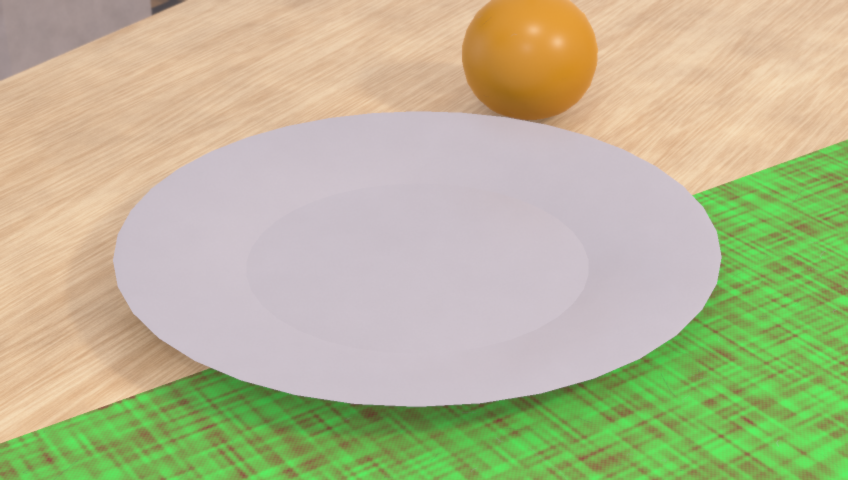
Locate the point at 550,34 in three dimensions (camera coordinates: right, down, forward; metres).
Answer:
(0.061, -0.099, 0.719)

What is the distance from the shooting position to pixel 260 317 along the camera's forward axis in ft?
1.90

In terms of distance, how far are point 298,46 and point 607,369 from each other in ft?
1.25

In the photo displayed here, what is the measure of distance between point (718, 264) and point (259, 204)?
0.20 meters

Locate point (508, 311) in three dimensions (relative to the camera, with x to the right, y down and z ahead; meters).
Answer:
(0.033, 0.028, 0.587)

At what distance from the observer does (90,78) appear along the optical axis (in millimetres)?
808

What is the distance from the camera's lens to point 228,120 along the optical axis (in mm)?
759

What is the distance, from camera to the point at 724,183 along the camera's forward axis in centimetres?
69.5

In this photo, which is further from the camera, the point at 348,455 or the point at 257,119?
the point at 257,119

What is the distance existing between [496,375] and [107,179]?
0.834ft

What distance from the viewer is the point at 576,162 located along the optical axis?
684 mm

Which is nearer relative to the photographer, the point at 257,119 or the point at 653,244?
the point at 653,244

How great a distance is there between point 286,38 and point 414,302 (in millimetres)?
310

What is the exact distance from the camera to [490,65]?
726mm

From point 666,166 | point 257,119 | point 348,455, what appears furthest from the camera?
point 257,119

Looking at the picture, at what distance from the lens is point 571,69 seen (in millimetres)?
725

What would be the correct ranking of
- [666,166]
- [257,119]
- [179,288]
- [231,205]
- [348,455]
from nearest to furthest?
1. [348,455]
2. [179,288]
3. [231,205]
4. [666,166]
5. [257,119]

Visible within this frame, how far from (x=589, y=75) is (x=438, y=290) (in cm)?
18.6

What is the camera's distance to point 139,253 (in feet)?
1.99

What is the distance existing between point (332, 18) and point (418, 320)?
1.150ft

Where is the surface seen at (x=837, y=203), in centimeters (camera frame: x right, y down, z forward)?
(18.7, -1.7, 67.6)

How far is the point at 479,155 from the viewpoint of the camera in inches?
27.43

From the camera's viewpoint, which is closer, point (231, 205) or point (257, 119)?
point (231, 205)
